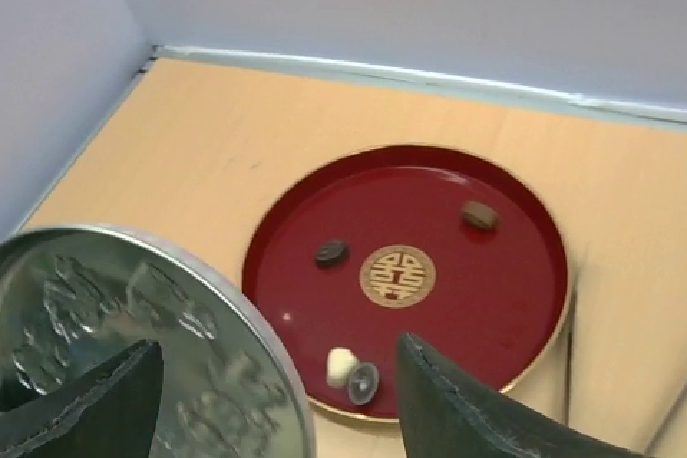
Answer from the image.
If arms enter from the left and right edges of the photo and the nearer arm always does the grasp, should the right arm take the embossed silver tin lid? no
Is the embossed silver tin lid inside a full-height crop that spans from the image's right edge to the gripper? no
